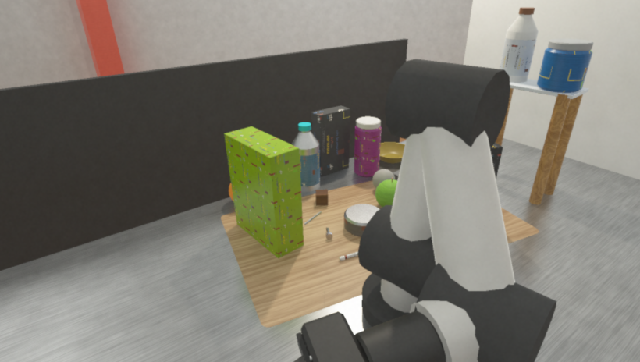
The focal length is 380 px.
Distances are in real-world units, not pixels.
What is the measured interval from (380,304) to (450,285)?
18.0 centimetres

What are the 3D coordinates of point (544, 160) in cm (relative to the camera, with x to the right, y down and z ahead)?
(50.3, -4.6, 84.6)

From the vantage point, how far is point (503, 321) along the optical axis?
0.381 meters

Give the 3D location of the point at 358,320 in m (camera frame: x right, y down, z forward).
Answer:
(0.061, 0.219, 0.599)

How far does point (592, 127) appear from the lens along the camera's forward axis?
105.2 centimetres

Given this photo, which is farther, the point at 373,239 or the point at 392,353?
the point at 373,239

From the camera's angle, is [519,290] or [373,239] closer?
[519,290]

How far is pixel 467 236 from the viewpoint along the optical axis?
42.3cm

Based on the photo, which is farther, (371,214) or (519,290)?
(371,214)

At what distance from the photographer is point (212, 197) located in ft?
4.154

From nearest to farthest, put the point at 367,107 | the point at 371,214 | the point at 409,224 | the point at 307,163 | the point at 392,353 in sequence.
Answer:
1. the point at 392,353
2. the point at 409,224
3. the point at 371,214
4. the point at 307,163
5. the point at 367,107

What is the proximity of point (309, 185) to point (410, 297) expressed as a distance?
1.539 feet

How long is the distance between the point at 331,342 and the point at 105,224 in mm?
937

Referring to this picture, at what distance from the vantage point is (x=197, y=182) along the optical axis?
1.214m

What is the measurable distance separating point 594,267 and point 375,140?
53.3 centimetres

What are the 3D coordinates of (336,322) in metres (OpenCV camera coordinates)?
(0.018, 0.157, 0.422)

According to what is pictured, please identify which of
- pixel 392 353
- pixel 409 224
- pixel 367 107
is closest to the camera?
pixel 392 353

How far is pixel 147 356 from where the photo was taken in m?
0.548

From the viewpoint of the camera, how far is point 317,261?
72.6 centimetres

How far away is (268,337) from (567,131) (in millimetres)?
780

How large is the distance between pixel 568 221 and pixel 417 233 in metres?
0.520

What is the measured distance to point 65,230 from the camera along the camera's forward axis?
104.1 centimetres

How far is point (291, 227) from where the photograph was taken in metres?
0.730
